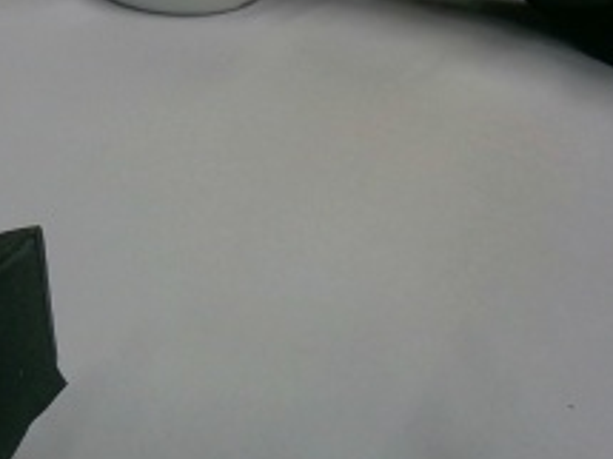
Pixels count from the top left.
How far does the camera sit from point column 98, row 329 in cm?

18.7 cm

Report the depth value at point column 600, row 163. Report lengths in cm.

28.8 cm

camera to point column 374, row 200 longer than camera to point column 457, row 451?

yes

Depth reading at point column 292, row 417 in cm?

17.1 cm

How far off is point column 252, row 340 from whoever took this picture in cm?

19.0 cm

i need the depth for point column 249, row 357
Report lengths in cm.

18.5 cm

Distance, point column 374, row 200 to point column 292, row 417 in cm?

10.5 cm

Point column 249, row 357 to point column 600, row 163, how far in cm?

19.7 cm

